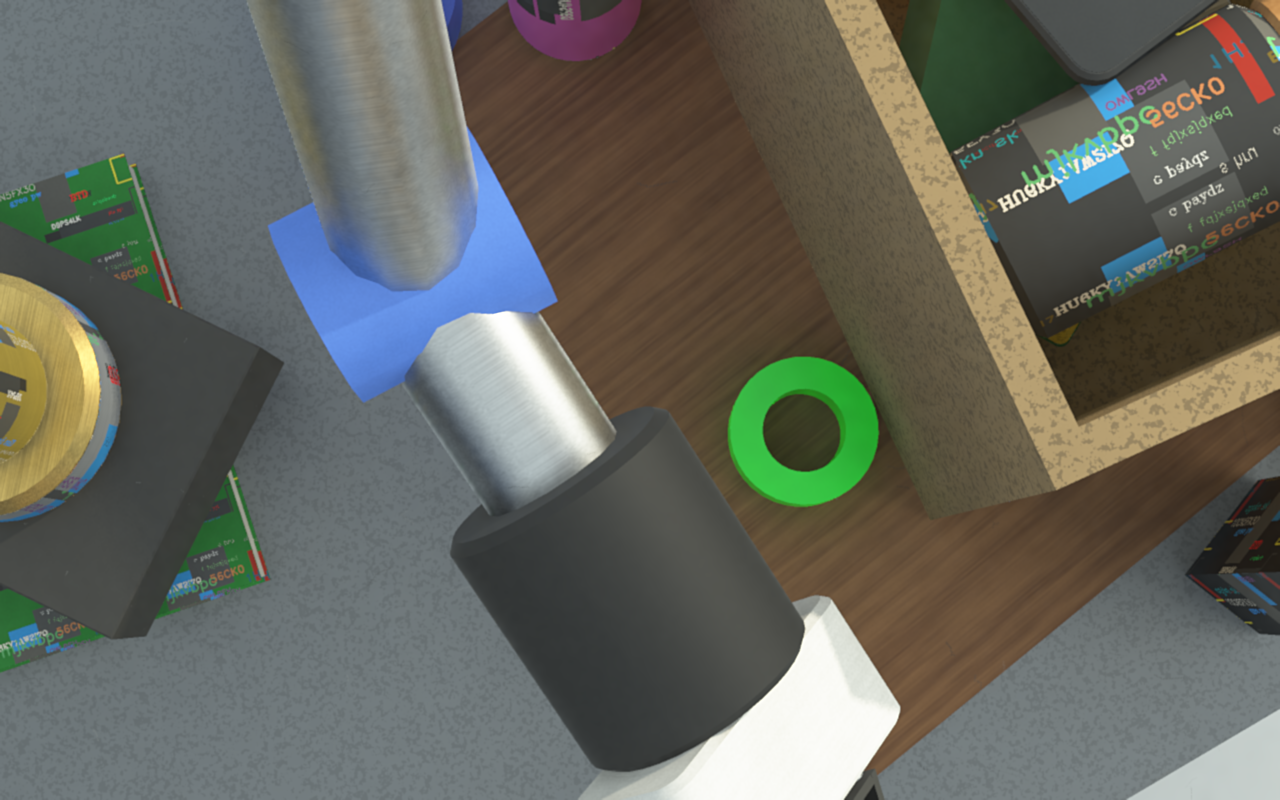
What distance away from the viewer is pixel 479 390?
0.496 m

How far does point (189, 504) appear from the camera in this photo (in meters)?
0.677

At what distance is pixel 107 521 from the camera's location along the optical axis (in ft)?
2.175

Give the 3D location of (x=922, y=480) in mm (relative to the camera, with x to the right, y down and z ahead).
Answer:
(107, 31, 706)

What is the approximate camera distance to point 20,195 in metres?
0.724

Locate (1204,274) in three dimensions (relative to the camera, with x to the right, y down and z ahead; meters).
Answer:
(0.223, -0.049, 0.735)

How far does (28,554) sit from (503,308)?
25.7cm

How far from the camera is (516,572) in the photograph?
19.48 inches

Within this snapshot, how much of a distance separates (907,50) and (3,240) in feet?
1.089

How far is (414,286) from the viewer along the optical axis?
0.484 metres

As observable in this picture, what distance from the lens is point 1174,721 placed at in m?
0.722

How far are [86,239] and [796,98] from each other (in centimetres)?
28.7

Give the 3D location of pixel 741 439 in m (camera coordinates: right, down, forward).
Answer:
(0.039, 0.015, 0.712)

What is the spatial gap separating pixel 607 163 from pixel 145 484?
220 millimetres

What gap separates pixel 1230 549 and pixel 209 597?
38.4 centimetres

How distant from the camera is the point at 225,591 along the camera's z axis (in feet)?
2.324

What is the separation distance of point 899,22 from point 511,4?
0.156 meters

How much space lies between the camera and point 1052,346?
0.732 m
